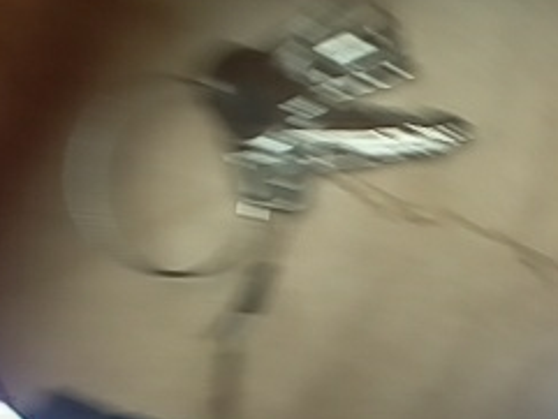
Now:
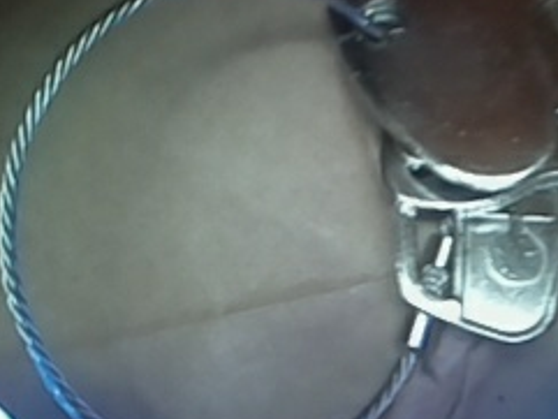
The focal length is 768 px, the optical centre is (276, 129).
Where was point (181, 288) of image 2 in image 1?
[161, 216]
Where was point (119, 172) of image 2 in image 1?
[126, 171]
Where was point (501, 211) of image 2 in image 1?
[287, 159]
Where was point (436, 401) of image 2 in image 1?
[276, 244]
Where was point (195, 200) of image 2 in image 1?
[162, 177]
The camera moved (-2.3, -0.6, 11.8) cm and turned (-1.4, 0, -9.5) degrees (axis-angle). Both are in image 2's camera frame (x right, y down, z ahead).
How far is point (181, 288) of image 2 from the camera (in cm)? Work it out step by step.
Same point in image 1: (161, 216)
Lens distortion: small
Without the rotation = (161, 216) rotated by (1.4, 0, 9.5) degrees = (150, 177)
Parallax in y = 177 − 288 = -111 px
Pixels from centre = 177 − 129 = 48 px
Depth = (focal length × move down − pixels from centre × move ahead) / parallax = (768 × (-0.6) − 48 × 11.8) / (-111) = (-460.8 − 566.4) / (-111) = -1027.2 / (-111) = 9.3 cm
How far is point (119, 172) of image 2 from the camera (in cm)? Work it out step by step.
Same point in image 1: (126, 171)
Lens distortion: small
Without the rotation = (126, 171) rotated by (1.4, 0, 9.5) degrees = (123, 127)
Parallax in y = 127 − 172 = -45 px
Pixels from centre = 127 − 129 = -2 px
Depth = (focal length × move down − pixels from centre × move ahead) / parallax = (768 × (-0.6) − (-2) × 11.8) / (-45) = (-460.8 − (-23.6)) / (-45) = -437.2 / (-45) = 9.7 cm
